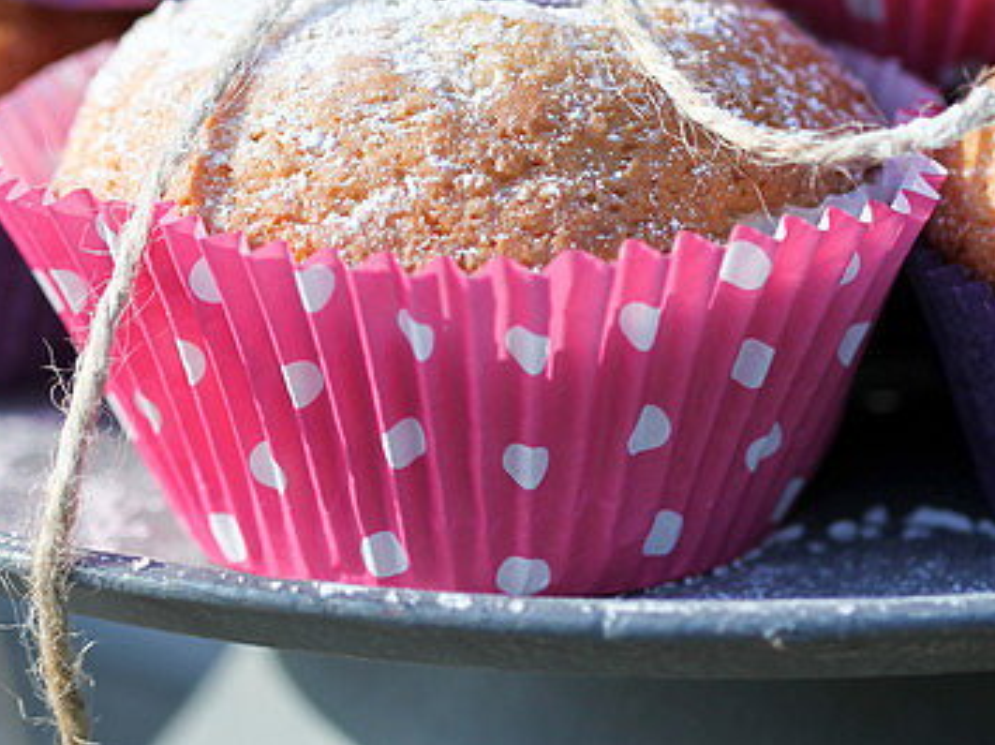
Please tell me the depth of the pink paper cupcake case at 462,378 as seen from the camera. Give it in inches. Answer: 12 inches.
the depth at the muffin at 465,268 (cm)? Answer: 31 centimetres.
